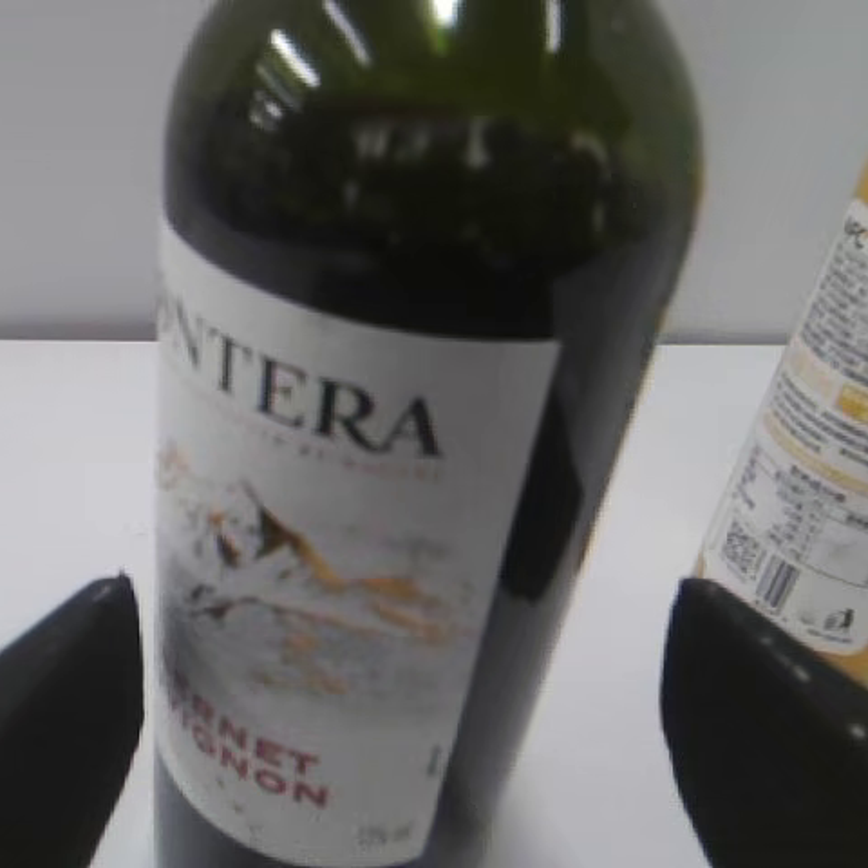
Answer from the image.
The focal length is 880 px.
depth at the bottle @ (400, 362) - 85 millimetres
